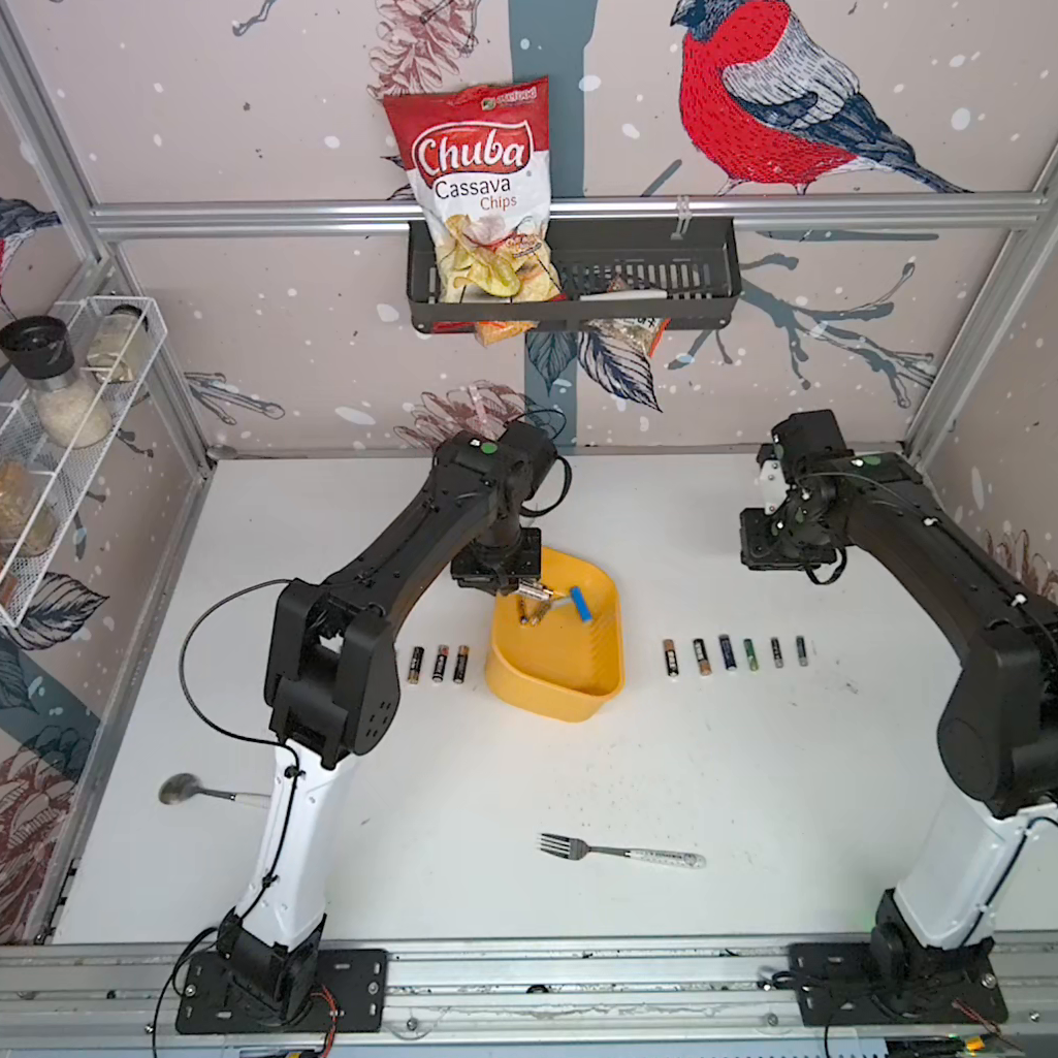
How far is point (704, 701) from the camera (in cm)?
96.8
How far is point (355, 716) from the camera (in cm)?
56.4
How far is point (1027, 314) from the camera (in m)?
1.034
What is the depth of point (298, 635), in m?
0.569
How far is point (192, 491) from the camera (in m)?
1.261
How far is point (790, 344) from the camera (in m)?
1.164
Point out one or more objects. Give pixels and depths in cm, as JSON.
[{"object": "red cassava chips bag", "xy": [488, 211], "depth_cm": 86.0}]
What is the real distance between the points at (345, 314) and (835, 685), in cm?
85.0
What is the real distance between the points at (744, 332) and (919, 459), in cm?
40.2
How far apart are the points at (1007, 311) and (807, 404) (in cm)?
30.0
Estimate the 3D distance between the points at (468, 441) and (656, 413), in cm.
61.2
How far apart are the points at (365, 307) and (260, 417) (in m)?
0.283
